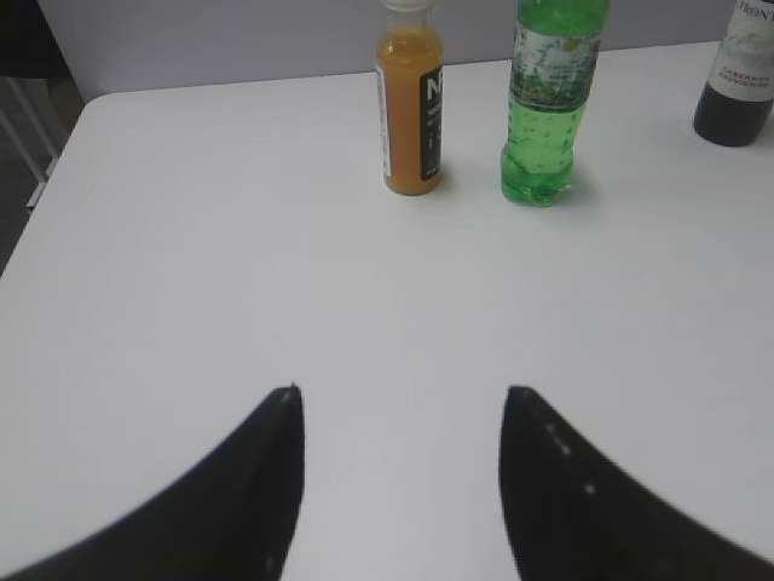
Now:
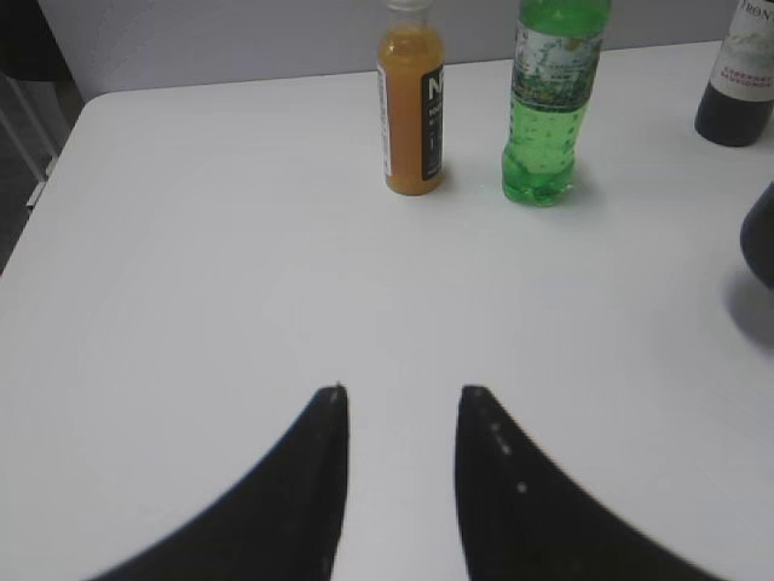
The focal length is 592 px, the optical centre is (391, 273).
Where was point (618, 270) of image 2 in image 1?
[617, 270]
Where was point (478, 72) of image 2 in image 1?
[477, 72]
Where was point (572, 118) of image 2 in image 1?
[571, 117]
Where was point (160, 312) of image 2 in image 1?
[159, 312]
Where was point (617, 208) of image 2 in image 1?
[616, 208]
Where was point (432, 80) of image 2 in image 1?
[431, 80]
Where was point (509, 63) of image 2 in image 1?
[508, 63]
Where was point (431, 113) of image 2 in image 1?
[429, 113]
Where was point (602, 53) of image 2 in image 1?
[600, 54]
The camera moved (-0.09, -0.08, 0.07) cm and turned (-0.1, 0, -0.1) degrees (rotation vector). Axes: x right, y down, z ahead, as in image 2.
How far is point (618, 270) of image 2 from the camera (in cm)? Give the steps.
Match in image 1: (617, 270)
Lens distortion: small
With the camera's turn undone = (617, 270) rotated by (0.1, 0, 0.1) degrees = (617, 269)
Disparity in x = 617 - 618 = -1 px, too small to triangulate
Estimated depth: about 43.8 cm
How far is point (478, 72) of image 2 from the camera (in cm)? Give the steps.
Match in image 1: (477, 72)
Lens distortion: small
With the camera's turn undone = (477, 72) rotated by (0.1, 0, 0.1) degrees = (477, 71)
Disparity in x = 477 - 478 = -1 px, too small to triangulate
Estimated depth: about 64.0 cm
